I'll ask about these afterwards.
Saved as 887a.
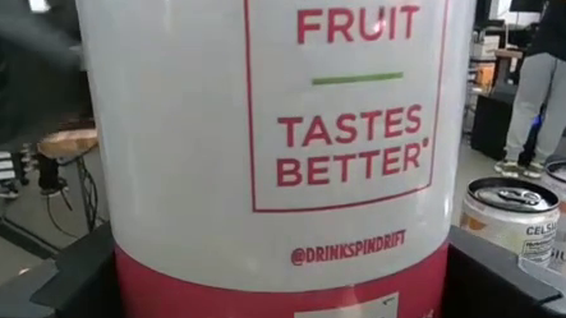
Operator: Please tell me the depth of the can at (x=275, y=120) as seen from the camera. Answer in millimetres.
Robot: 55 mm.
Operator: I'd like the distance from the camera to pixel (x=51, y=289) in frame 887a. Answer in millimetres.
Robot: 60 mm.
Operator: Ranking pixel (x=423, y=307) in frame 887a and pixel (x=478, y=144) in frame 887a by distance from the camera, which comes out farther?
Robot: Pixel (x=478, y=144) in frame 887a.
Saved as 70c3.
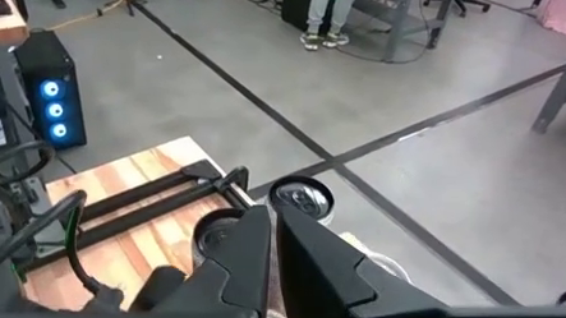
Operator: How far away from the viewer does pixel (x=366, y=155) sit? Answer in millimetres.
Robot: 2372 mm.
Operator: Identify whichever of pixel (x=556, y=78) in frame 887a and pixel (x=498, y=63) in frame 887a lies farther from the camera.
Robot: Pixel (x=498, y=63) in frame 887a.
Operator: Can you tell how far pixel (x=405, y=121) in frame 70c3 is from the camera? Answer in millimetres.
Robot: 2695 mm.
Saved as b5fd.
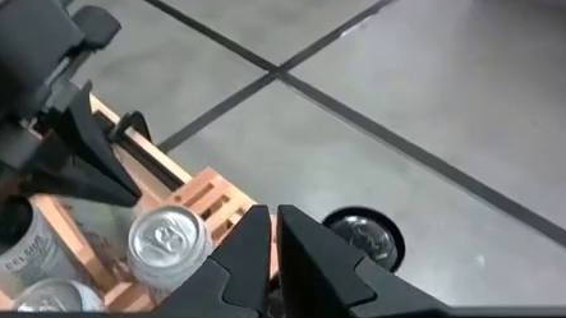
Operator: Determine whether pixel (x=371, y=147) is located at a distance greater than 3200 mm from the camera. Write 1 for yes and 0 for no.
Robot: 0
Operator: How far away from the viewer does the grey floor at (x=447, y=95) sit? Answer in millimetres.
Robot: 2090 mm.
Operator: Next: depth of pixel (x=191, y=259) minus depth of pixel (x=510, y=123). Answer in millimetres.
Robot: -1668 mm.
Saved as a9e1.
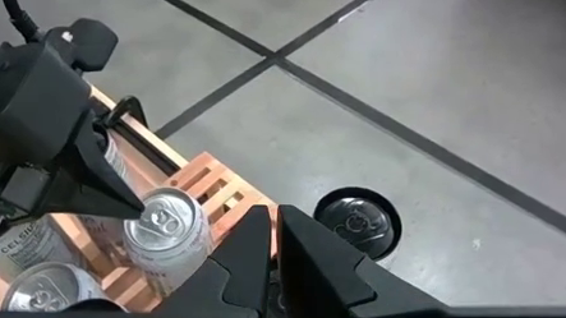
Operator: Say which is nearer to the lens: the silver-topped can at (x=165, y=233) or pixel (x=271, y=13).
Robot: The silver-topped can at (x=165, y=233).
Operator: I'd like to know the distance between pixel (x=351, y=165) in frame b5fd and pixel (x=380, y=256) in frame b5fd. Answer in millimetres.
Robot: 1558 mm.
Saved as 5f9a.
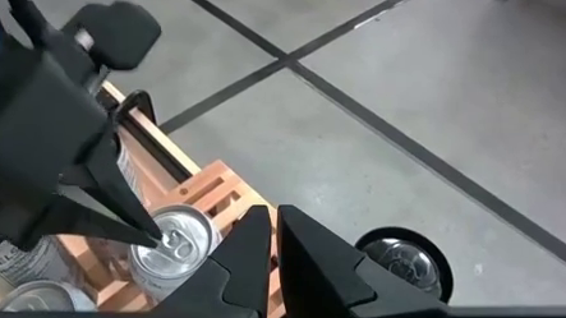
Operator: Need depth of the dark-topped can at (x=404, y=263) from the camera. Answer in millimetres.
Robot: 237 mm.
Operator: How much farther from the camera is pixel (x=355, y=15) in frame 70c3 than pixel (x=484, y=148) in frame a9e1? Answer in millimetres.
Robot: 2251 mm.
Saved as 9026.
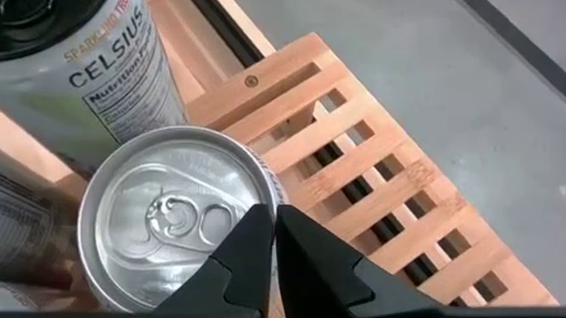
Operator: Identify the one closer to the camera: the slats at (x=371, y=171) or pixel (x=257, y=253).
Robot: Pixel (x=257, y=253).
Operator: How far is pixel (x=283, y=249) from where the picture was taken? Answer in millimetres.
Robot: 94 mm.
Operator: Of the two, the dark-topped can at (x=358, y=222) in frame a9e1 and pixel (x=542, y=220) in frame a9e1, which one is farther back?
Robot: Pixel (x=542, y=220) in frame a9e1.
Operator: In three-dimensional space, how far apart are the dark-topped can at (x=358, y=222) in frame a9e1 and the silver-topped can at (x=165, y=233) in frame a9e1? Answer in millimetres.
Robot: 135 mm.
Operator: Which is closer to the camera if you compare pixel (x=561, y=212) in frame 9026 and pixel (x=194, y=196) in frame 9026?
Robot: Pixel (x=194, y=196) in frame 9026.
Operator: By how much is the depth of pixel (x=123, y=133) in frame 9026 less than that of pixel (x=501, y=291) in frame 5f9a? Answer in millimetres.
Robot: 1325 mm.
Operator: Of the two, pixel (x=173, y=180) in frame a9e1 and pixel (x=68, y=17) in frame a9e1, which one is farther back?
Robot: Pixel (x=68, y=17) in frame a9e1.
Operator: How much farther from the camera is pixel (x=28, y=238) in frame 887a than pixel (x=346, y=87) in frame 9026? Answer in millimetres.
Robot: 267 mm.
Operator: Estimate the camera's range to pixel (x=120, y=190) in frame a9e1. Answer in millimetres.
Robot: 267 mm.
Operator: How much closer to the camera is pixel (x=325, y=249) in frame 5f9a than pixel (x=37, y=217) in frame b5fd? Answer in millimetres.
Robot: 198 mm.
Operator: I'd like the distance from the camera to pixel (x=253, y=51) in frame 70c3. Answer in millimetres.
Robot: 3290 mm.
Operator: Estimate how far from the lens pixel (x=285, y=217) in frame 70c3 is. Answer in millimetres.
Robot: 96 mm.
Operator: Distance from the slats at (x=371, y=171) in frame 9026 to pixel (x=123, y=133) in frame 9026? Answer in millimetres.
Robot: 162 mm.
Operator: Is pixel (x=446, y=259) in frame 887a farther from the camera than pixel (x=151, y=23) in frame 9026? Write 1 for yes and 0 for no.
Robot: 0
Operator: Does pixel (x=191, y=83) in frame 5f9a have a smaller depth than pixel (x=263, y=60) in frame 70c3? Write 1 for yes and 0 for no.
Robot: 1
